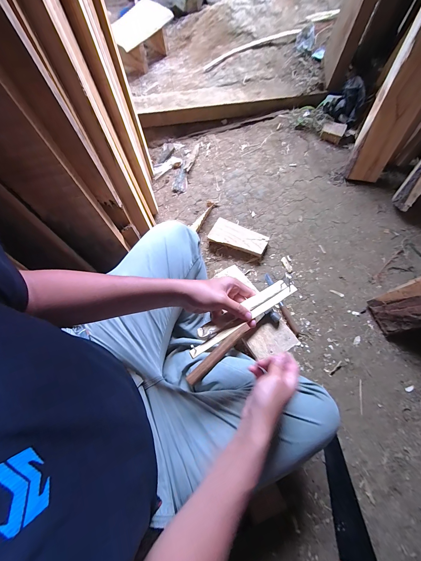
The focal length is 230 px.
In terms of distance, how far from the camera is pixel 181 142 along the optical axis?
101.0 centimetres

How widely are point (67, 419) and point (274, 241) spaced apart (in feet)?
2.55

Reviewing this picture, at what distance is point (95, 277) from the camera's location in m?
0.38

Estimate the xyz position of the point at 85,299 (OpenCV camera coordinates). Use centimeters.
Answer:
(-19.0, 2.9, 35.8)

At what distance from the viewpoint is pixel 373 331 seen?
738 mm

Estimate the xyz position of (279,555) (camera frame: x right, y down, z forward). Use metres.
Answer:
(0.160, 0.640, 0.546)

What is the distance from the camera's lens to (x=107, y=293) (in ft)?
1.21

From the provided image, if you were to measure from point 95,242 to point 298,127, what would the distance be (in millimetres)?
969

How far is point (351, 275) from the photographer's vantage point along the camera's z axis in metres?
0.81

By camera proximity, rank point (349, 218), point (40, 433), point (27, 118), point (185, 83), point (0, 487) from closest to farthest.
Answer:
point (0, 487) < point (40, 433) < point (27, 118) < point (349, 218) < point (185, 83)

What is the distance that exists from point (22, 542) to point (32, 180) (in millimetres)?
520

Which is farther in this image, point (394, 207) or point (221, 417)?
point (394, 207)

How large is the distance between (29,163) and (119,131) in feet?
1.01

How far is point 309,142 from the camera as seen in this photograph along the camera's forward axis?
39.44 inches

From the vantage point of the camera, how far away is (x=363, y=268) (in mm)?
814

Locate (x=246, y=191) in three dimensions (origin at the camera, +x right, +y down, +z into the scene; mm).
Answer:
(141, -349, 917)

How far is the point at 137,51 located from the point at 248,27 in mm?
488

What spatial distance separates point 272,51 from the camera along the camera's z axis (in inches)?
40.00

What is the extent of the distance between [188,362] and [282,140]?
97.4 cm

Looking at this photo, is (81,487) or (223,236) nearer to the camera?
(81,487)

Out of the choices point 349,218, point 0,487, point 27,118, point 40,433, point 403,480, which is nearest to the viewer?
point 0,487

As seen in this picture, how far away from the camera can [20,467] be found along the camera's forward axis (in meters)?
0.16

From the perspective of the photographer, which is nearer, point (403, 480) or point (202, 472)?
point (202, 472)
